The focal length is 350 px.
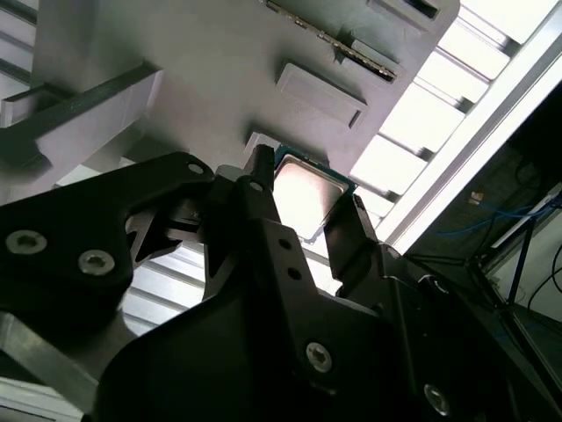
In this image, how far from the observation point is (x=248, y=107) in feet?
0.746

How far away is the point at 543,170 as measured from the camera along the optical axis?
1091mm

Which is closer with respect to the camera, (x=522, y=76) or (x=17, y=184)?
(x=17, y=184)

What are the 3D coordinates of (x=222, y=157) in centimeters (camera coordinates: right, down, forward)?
(-4.1, -3.6, 24.7)

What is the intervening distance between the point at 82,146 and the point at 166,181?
0.081m

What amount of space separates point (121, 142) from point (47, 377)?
212 mm

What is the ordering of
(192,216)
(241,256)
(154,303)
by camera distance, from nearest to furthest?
(241,256)
(192,216)
(154,303)

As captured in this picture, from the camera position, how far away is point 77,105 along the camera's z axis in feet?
0.477

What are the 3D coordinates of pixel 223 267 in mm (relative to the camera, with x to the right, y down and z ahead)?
(-16, 16, 98)

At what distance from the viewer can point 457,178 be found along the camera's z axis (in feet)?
0.838

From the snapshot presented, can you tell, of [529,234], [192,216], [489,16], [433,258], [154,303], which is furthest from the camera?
[433,258]

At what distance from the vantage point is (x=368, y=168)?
25.4cm

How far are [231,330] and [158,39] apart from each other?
198 mm

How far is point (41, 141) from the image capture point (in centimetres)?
11.9

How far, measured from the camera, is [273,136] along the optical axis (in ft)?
0.777

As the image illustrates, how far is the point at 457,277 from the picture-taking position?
4.136 ft

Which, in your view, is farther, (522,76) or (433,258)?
(433,258)

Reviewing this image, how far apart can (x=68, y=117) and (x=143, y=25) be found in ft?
0.329

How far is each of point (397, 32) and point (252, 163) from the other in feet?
0.443

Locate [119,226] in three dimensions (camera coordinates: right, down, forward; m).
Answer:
(-0.035, 0.004, 0.076)

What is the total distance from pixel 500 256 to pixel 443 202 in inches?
43.85

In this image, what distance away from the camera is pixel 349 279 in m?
0.126
